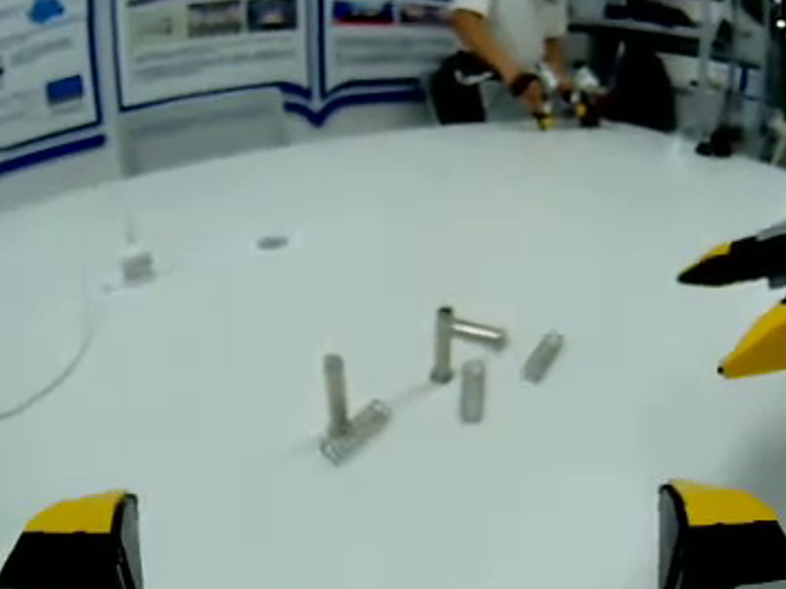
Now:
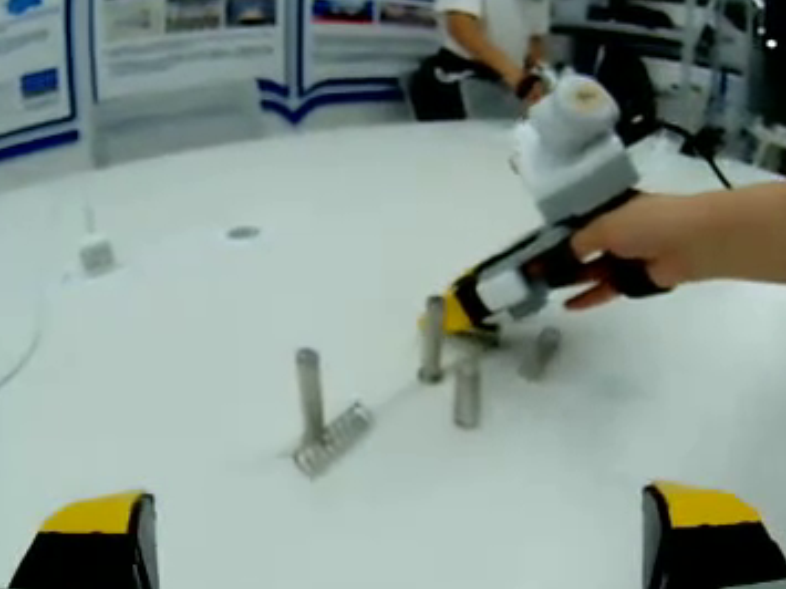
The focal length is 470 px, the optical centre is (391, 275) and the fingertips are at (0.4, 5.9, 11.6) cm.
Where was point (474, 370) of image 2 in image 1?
[482, 370]
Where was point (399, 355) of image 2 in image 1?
[415, 358]
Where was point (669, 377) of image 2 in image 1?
[669, 376]
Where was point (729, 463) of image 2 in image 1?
[728, 458]
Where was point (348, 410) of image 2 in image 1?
[368, 407]
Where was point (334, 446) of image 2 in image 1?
[356, 439]
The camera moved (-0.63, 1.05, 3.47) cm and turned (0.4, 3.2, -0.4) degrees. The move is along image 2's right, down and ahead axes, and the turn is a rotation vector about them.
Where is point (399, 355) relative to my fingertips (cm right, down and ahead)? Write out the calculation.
Same point in image 1: (415, 358)
Lens distortion: too large to triangulate
Depth ≈ 32.2 cm
Right of the camera = (x - centre x) * depth / focal length = (399 - 391) * 32.2 / 470 = 0.5 cm
Down from the camera = (y - centre y) * depth / focal length = (355 - 275) * 32.2 / 470 = 5.5 cm
From the fingertips = (right, down, depth) - fingertips = (0.5, 5.5, 32.2) - (0.4, 5.9, 11.6) = (0.1, -0.4, 20.6) cm
Between the fingers? no
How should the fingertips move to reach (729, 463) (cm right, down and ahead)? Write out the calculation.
Same point in image 1: (728, 458)
Lens distortion: too large to triangulate
Depth ≈ 21.2 cm
Right of the camera ≈ 20.4 cm
Down from the camera ≈ 11.4 cm
From the fingertips = (right, down, depth) - fingertips = (20.4, 11.4, 21.2) - (0.4, 5.9, 11.6) = (20.0, 5.5, 9.6) cm
Between the fingers? no
